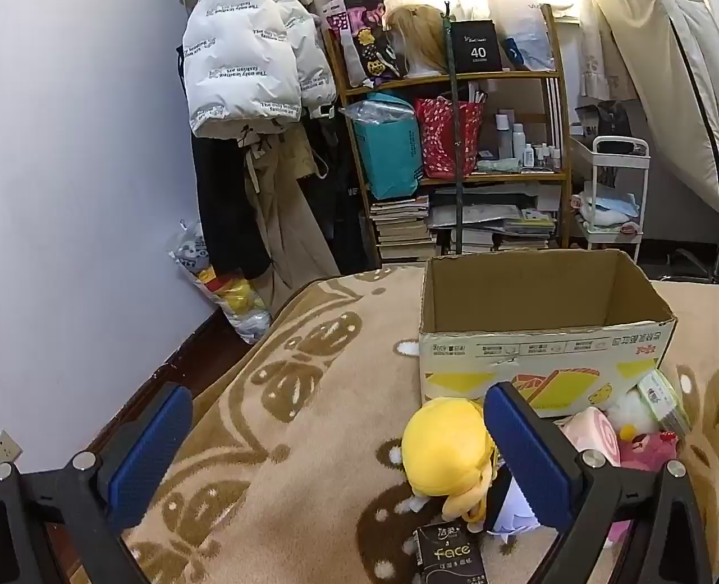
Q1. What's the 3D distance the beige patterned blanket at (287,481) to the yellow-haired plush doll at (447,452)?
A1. About 6.3 in apart.

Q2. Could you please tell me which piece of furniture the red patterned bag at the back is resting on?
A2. The wooden shelf

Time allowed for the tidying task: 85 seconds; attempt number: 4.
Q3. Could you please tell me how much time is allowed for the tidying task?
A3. The time allowed for the tidying task is 85 seconds.

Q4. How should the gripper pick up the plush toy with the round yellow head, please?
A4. Grip it gently around its soft head

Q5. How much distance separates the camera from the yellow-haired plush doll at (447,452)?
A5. Its depth is about 8.8 in.

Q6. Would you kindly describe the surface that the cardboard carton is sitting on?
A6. It is sitting on a soft tan and brown patterned blanket.

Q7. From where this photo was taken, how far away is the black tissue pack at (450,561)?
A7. Maybe 7.5 in.

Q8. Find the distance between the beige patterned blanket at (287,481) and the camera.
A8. Estimated at 11.4 in.

